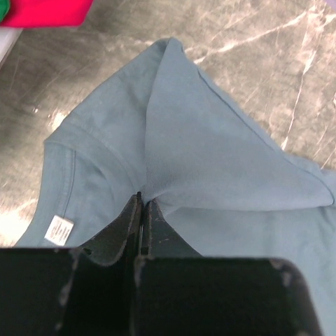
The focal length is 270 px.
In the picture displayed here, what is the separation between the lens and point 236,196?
293mm

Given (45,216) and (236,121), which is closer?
(45,216)

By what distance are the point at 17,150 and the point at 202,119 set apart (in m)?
0.186

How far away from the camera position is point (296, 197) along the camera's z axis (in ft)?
1.055

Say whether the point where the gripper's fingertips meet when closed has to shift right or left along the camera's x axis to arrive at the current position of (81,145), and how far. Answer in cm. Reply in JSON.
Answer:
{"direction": "left", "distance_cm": 7.2}

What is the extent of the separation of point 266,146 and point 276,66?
3.71 inches

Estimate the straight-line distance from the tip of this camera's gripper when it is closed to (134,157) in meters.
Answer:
0.134

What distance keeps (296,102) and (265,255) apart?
0.187 m

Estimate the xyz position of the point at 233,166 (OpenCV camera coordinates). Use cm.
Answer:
(7.0, -0.2, 29.5)

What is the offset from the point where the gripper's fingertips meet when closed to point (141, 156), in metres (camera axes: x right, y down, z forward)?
(-0.015, -0.031, 0.131)

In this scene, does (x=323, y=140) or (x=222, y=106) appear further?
(x=323, y=140)

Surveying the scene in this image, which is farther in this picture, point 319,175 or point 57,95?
point 319,175

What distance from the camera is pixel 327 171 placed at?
1.136 ft

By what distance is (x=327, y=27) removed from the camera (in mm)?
338

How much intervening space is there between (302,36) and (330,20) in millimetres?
44

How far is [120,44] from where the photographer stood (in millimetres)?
273

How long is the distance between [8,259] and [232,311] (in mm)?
27

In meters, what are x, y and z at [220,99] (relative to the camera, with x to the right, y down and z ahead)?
(0.058, -0.075, 0.303)

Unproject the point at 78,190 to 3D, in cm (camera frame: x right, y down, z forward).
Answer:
(-9.0, 2.3, 26.9)

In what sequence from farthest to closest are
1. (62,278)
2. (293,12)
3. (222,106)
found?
1. (293,12)
2. (222,106)
3. (62,278)

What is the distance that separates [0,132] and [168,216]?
18.7cm

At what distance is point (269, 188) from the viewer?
30.7 centimetres

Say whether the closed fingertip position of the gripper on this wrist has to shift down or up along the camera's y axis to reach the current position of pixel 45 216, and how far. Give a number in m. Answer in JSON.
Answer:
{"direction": "down", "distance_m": 0.029}

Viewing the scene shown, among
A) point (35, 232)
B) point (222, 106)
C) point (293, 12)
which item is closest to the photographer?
point (35, 232)

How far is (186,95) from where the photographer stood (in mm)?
290

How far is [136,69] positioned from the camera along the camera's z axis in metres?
0.278

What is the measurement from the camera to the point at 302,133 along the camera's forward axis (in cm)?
33.6
